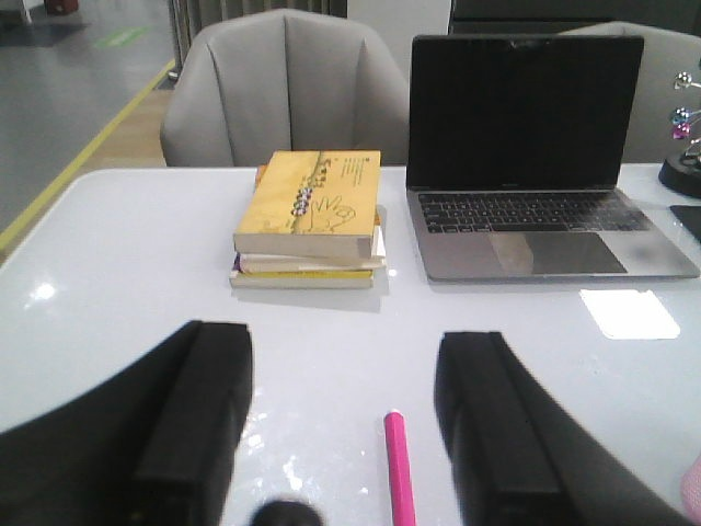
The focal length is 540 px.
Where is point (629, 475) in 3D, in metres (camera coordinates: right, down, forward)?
(0.037, 0.031, 0.072)

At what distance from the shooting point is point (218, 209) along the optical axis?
721mm

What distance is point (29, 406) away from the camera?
1.473ft

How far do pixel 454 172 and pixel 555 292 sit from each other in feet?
0.788

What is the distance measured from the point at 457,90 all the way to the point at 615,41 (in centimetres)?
20.6

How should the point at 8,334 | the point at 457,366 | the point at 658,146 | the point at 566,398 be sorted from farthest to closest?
the point at 658,146 → the point at 8,334 → the point at 566,398 → the point at 457,366

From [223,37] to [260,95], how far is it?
0.122 m

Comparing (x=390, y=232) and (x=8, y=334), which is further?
(x=390, y=232)

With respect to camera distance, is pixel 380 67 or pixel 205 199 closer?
pixel 205 199

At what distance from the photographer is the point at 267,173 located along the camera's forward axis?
2.214 ft

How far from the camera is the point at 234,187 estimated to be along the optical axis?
771 millimetres

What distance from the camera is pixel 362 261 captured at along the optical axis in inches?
22.56

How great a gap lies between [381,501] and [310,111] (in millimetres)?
834

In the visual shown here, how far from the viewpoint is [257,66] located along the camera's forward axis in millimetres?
1038

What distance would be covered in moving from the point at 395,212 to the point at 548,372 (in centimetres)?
30.7

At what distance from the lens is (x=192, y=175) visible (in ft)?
2.633

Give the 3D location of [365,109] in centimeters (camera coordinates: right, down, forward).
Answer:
(2.7, -25.3, 104.8)

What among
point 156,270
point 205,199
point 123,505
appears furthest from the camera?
point 205,199

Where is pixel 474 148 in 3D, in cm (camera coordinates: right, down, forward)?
(17.0, -12.4, 74.0)

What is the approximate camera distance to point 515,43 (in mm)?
688

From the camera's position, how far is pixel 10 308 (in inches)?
21.70

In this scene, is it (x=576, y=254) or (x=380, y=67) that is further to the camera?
(x=380, y=67)

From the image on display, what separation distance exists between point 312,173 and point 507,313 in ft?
0.945
